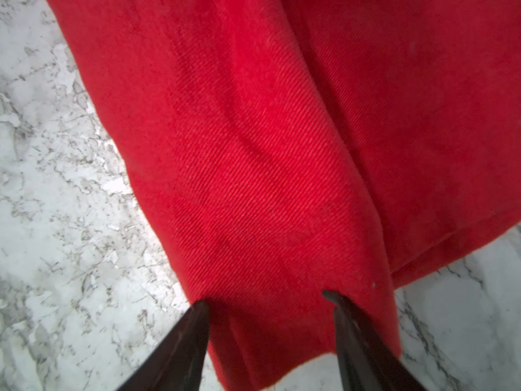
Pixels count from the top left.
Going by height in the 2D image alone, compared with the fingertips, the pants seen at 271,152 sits higher.
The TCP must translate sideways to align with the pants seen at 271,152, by 0.1 cm to the left.
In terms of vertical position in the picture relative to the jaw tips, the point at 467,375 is further down.
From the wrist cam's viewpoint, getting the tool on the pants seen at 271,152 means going up.
